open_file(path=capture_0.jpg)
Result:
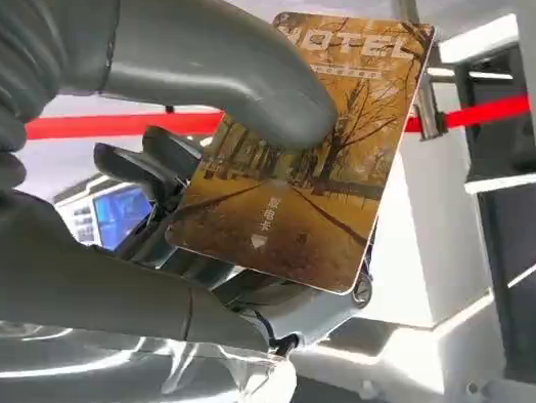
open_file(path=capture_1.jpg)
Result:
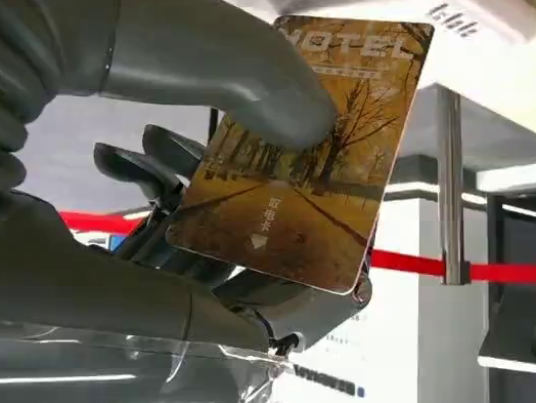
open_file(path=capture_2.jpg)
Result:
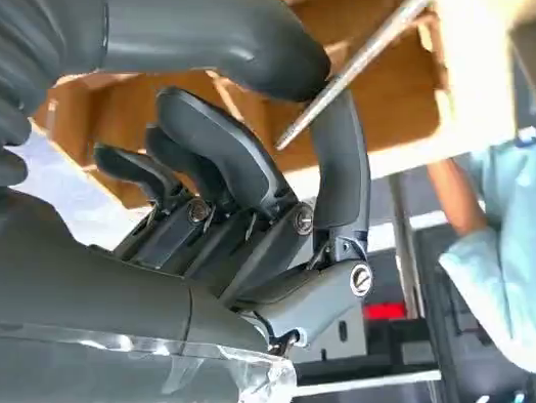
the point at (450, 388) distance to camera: 10.2 feet
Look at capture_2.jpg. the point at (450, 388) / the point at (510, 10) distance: 11.0 feet
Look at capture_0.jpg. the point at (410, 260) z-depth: 10.2 feet
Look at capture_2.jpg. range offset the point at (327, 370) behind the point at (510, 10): 2.3 feet
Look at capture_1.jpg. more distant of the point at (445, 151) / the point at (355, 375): The point at (355, 375)
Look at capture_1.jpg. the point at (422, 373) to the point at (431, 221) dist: 3.4 feet
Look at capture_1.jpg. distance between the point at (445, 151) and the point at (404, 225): 6.0 feet
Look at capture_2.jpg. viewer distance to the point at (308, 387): 3.3 feet
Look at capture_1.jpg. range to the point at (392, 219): 10.4 feet
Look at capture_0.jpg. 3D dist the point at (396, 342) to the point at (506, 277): 4.3 feet
